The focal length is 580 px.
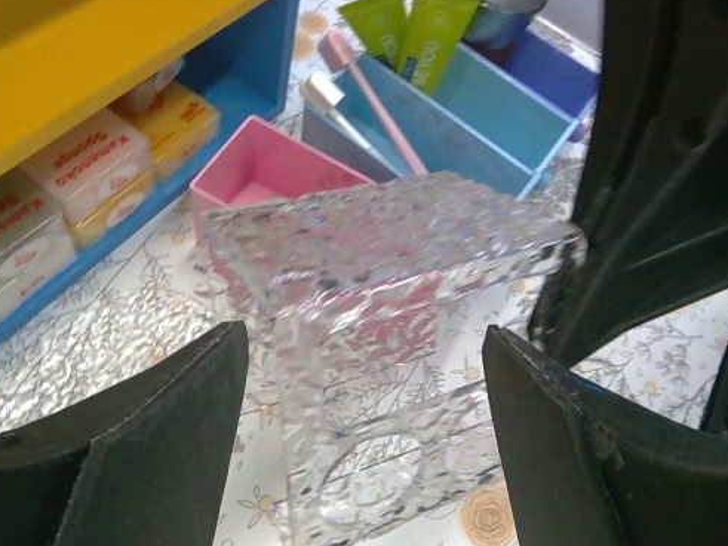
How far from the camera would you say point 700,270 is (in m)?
0.19

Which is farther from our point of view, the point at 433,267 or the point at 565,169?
the point at 565,169

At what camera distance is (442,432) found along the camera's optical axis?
7.11 inches

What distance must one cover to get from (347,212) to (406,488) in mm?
90

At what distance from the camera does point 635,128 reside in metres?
0.17

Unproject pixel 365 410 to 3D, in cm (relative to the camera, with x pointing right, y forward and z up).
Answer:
(0.0, 16.3, -3.8)

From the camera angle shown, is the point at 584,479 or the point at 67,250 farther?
the point at 67,250

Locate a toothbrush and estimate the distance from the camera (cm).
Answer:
[371, 100], 44.1 cm

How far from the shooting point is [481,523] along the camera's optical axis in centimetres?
37.7

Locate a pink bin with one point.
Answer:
[264, 166]

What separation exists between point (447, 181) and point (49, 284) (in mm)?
284

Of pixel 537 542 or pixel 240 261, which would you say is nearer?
pixel 537 542

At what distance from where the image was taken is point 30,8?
0.31m

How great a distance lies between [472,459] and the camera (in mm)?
190

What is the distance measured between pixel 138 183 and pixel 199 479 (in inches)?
12.81

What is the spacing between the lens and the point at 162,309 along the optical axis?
39.8cm

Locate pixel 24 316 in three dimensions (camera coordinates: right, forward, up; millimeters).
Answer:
(-214, 366, -27)

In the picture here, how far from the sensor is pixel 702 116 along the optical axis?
15.7 centimetres

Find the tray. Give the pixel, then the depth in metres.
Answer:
(383, 293), 0.147 metres

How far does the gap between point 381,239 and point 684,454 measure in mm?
112

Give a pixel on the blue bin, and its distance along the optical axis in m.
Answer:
(501, 107), 0.489 m
